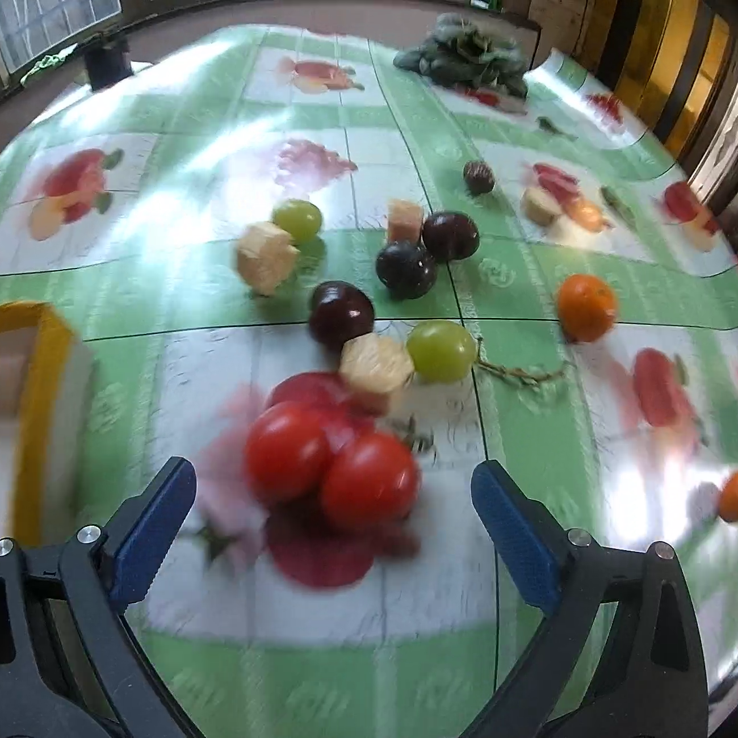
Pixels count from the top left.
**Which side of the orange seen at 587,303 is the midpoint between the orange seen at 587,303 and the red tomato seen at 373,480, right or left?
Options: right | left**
left

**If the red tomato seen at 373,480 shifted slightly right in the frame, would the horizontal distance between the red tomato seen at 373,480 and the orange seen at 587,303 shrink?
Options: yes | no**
yes

